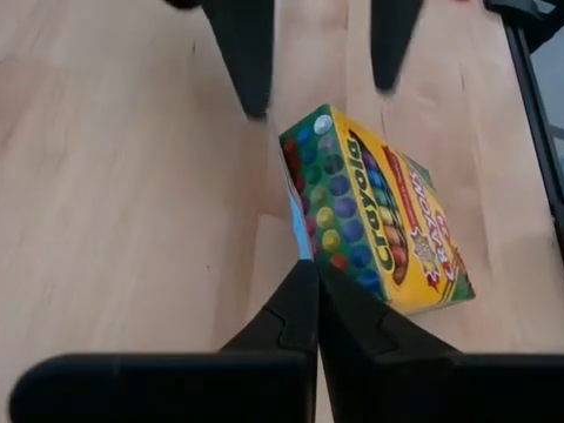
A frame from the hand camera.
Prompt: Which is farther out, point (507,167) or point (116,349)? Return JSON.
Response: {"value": "point (507,167)"}

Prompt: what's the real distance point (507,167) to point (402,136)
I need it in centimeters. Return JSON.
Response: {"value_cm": 7.9}

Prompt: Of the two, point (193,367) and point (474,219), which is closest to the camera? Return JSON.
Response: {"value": "point (193,367)"}

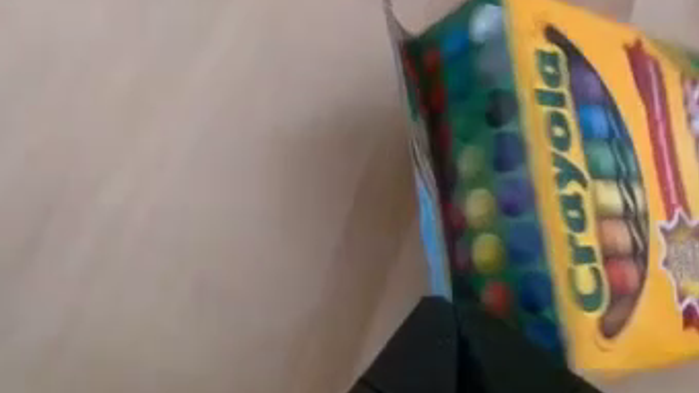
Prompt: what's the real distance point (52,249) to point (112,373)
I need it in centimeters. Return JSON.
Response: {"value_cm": 2.4}

